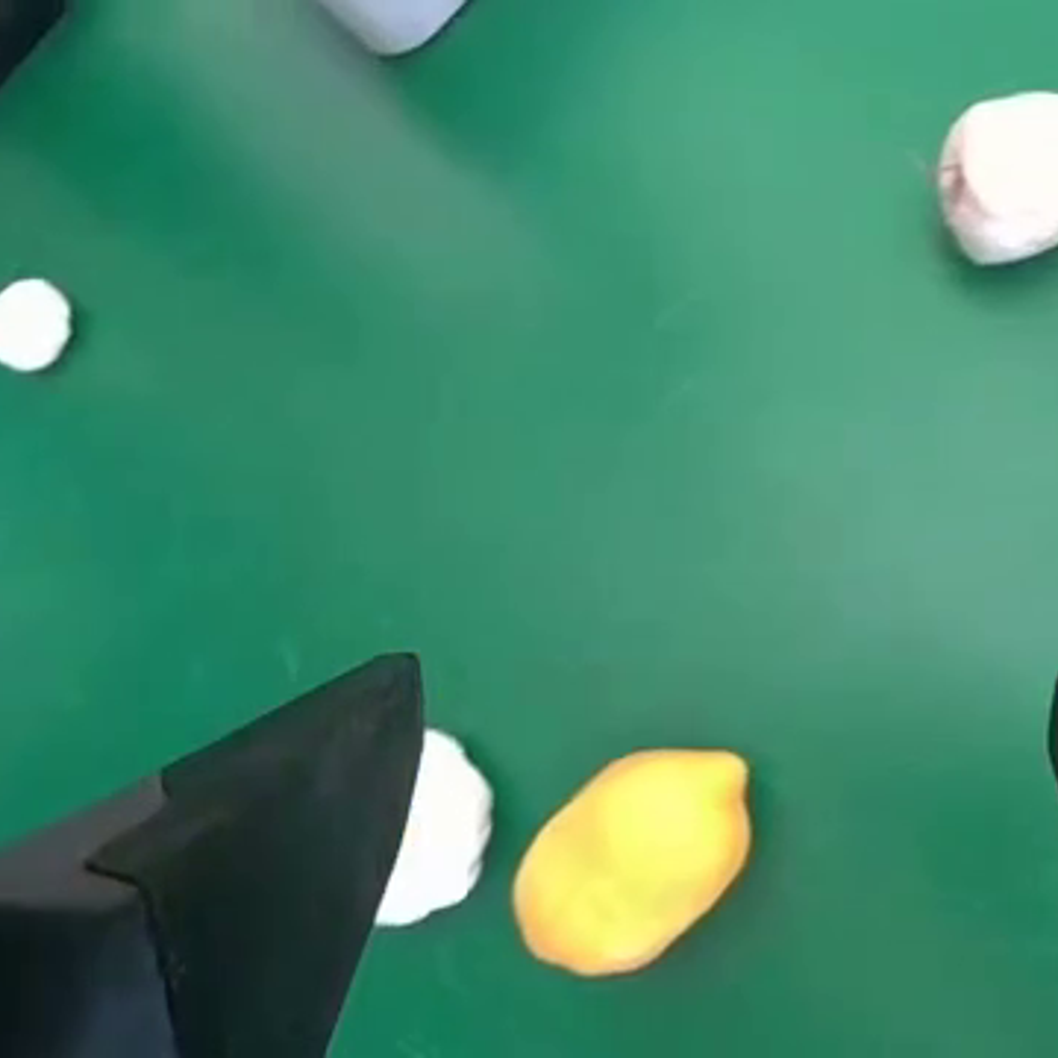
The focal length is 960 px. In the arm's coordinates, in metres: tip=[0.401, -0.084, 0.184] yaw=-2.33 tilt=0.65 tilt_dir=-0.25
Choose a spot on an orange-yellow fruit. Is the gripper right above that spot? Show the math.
Orange-yellow fruit: at (633, 865)
Going straight down, the gripper lands at: (910, 714)
Error right in the picture ≈ -0.069 m
Error up in the picture ≈ -0.039 m
Picture right, in the arm's axes = (cos(yaw), sin(yaw)) = (cos(-2.33), sin(-2.33)) = (-0.688, -0.725)
Picture up, in the arm's axes = (-sin(yaw), cos(yaw)) = (0.725, -0.688)
Move = error right × picture right + error up × picture up = -0.069 × (-0.688, -0.725) + (-0.039) × (0.725, -0.688) = (0.019, 0.077) m
Goal = tip + move = (0.401, -0.084) + (0.019, 0.077) = (0.420, -0.007) m
Length of the move = √(0.019² + 0.077²) = 0.079 m
Lined up (within 0.02 m)? 0.079 ≥ 0.02, so no
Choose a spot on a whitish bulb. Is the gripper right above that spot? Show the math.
Whitish bulb: at (1038, 174)
Going straight down, the gripper lands at: (910, 714)
Error right in the picture ≈ 0.045 m
Error up in the picture ≈ 0.145 m
Picture right, in the arm's axes = (cos(yaw), sin(yaw)) = (cos(-2.33), sin(-2.33)) = (-0.688, -0.725)
Picture up, in the arm's axes = (-sin(yaw), cos(yaw)) = (0.725, -0.688)
Move = error right × picture right + error up × picture up = 0.045 × (-0.688, -0.725) + 0.145 × (0.725, -0.688) = (0.074, -0.132) m
Goal = tip + move = (0.401, -0.084) + (0.074, -0.132) = (0.475, -0.216) m
Length of the move = √(0.074² + (-0.132)²) = 0.151 m
Lined up (within 0.02 m)? 0.151 ≥ 0.02, so no
